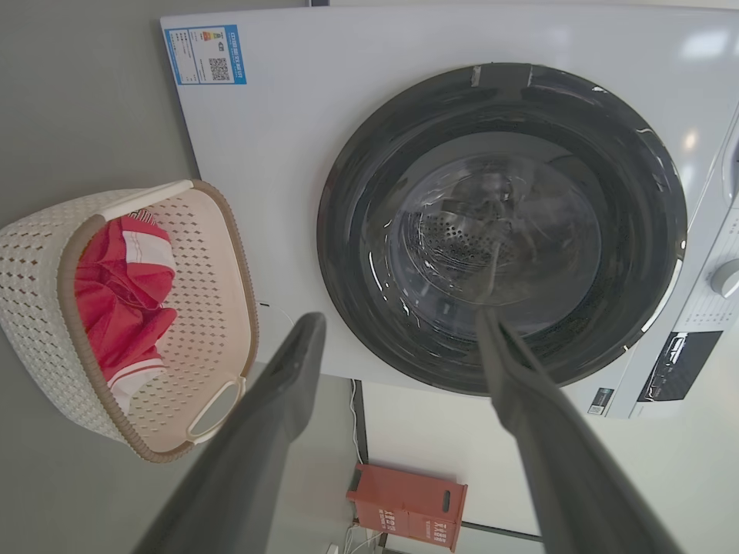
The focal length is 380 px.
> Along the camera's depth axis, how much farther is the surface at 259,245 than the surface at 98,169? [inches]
approx. 6.7 in
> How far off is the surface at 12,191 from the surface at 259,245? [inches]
approx. 11.7 in
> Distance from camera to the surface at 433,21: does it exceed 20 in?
no
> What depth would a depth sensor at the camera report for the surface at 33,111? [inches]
approx. 14.6 in
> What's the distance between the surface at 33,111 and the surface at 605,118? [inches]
approx. 23.1 in
